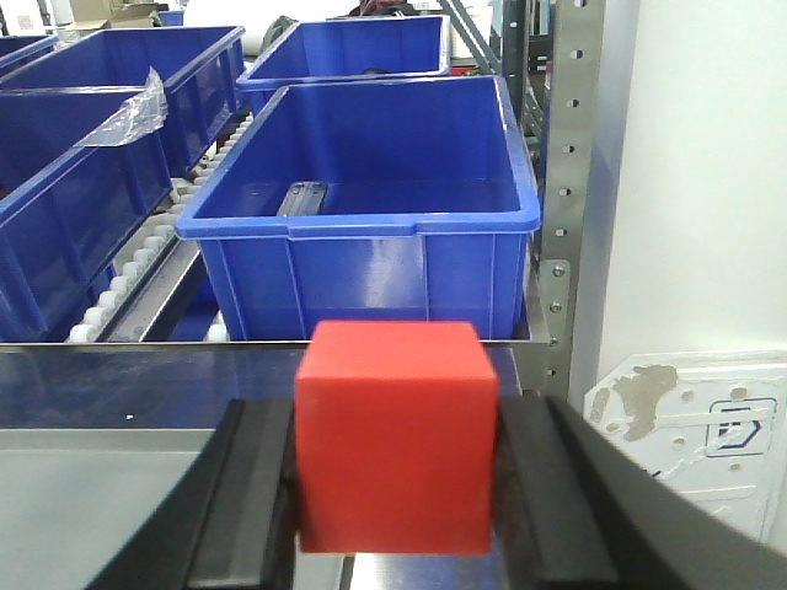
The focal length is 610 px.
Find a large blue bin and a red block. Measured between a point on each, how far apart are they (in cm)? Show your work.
Large blue bin: pixel (424, 224), depth ≈ 55.8 cm
Red block: pixel (397, 396), depth ≈ 9.4 cm
Offset in the image plane ≈ 7.1 cm
Depth offset = 55.8 - 9.4 = 46.4 cm
Total distance = sqrt(offset in the image plane^2 + depth offset^2) = sqrt(7.1^2 + 46.4^2) = 46.9 cm
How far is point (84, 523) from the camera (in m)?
0.435
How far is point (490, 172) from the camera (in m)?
0.923
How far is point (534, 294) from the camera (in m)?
0.711
